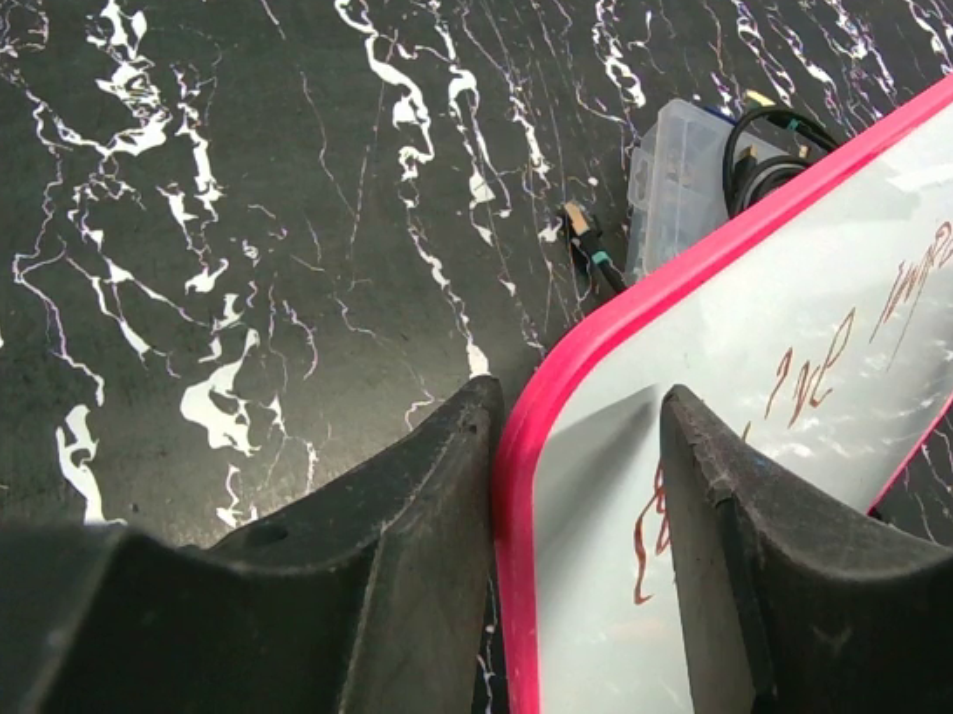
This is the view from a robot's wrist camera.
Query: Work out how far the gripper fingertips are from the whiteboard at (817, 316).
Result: Roughly 3.6 inches
